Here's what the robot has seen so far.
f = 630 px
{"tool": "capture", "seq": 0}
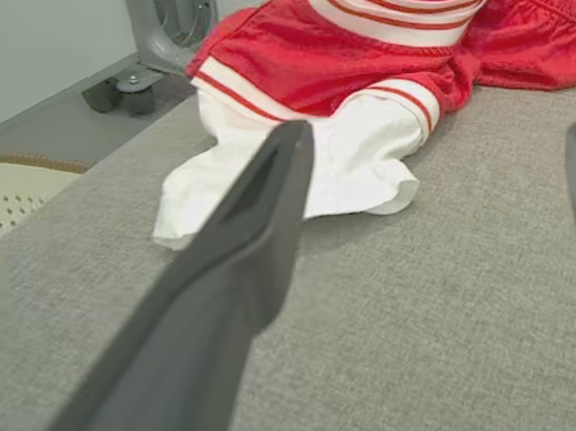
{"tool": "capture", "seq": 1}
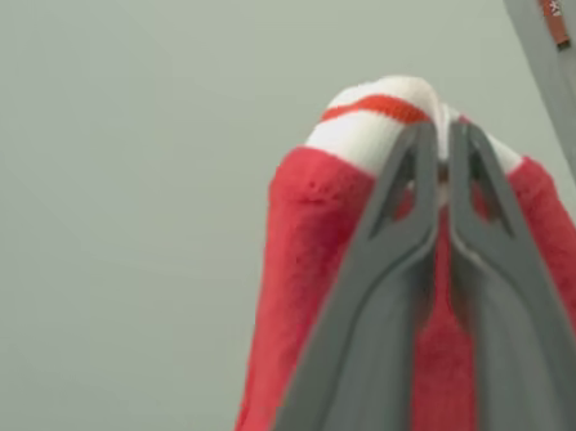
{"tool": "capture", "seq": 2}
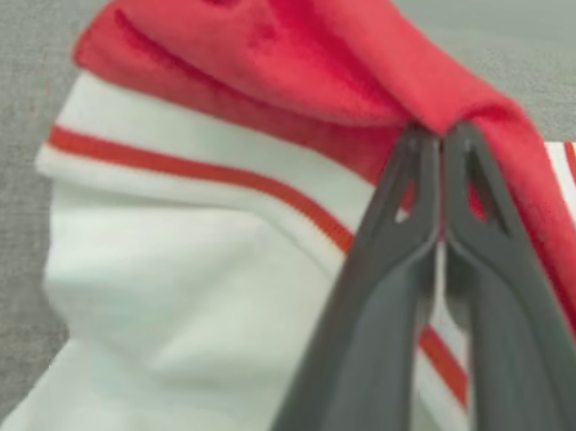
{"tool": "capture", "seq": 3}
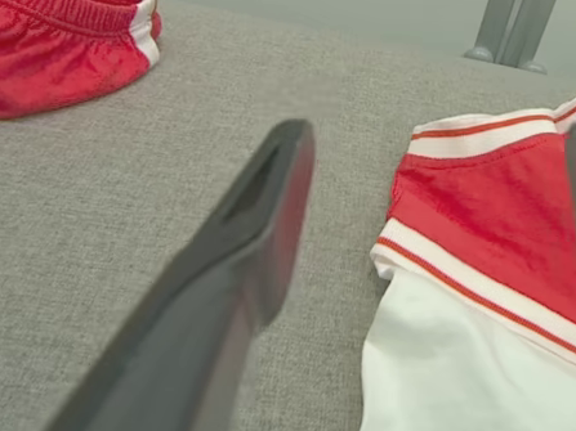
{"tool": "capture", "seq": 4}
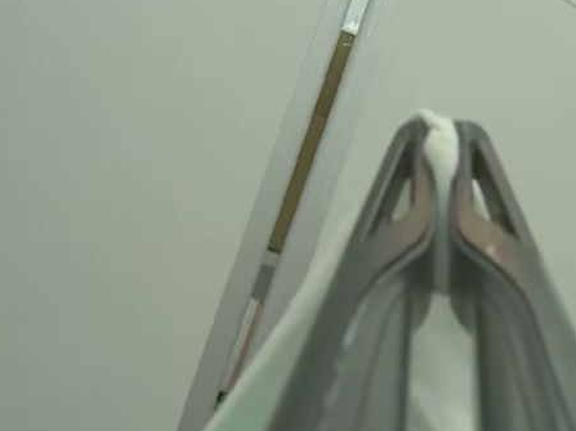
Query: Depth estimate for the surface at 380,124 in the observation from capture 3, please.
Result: Approximately 34.2 centimetres
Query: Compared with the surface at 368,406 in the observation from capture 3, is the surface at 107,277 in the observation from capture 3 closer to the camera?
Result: Nope
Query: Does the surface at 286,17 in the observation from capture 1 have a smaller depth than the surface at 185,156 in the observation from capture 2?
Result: Nope
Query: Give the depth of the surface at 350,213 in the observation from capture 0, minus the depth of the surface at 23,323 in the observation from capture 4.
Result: -42.4 centimetres
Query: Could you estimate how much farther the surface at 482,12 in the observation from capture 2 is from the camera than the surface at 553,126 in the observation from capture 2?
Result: Approximately 35.6 centimetres
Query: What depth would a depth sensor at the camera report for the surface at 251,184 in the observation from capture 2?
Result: Approximately 12.1 centimetres
